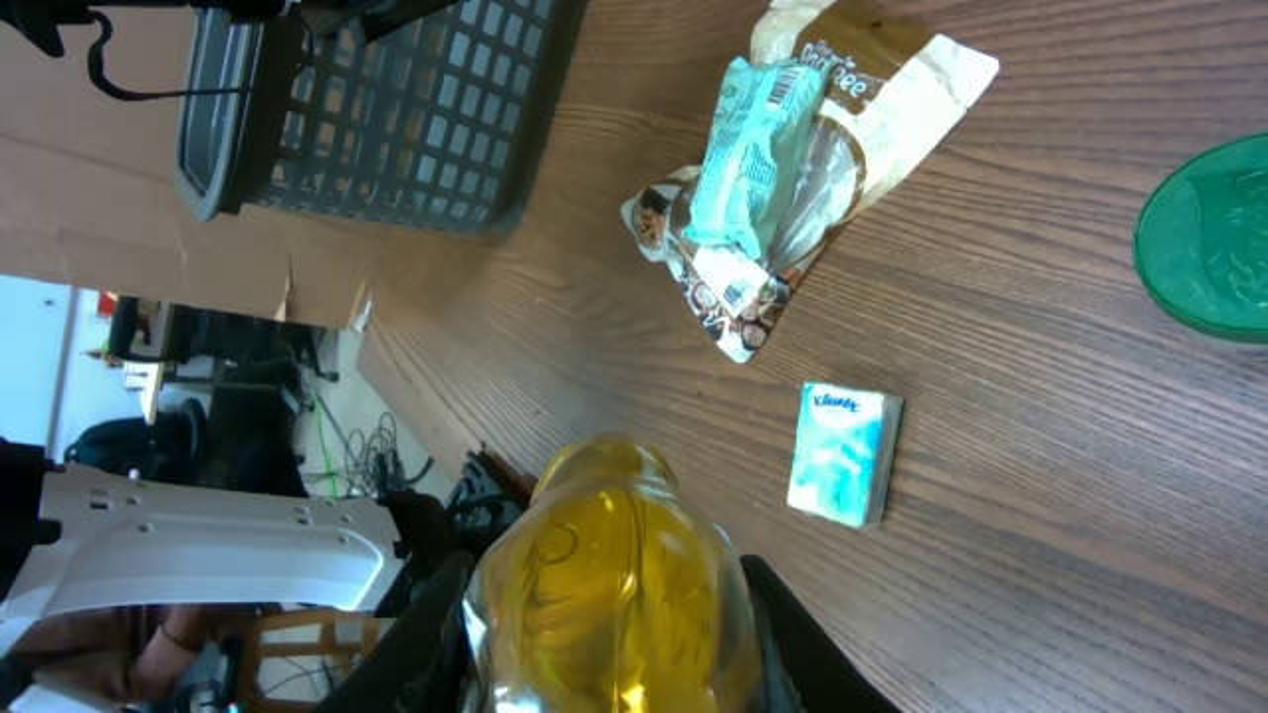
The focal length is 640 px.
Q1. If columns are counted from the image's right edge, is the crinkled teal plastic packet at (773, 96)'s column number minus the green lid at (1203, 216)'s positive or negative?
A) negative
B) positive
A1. B

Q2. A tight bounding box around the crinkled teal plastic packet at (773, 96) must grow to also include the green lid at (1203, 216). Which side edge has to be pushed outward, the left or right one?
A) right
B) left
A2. A

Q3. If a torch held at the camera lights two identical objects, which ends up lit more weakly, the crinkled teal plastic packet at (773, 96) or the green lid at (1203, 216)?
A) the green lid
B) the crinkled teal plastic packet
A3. B

